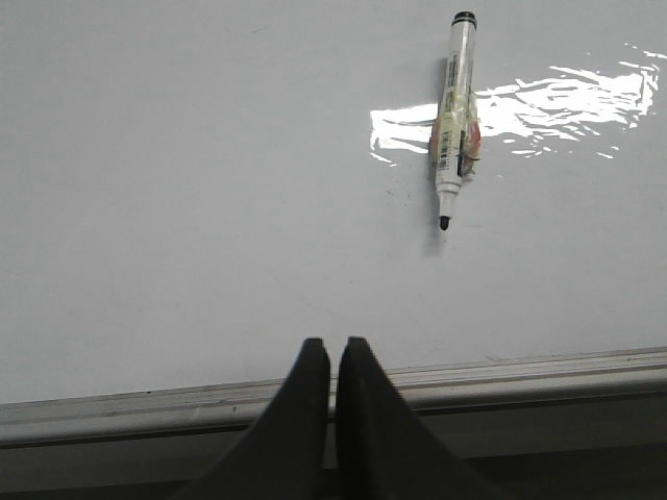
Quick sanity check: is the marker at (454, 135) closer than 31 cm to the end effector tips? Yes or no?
Yes
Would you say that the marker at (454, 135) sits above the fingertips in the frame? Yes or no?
Yes
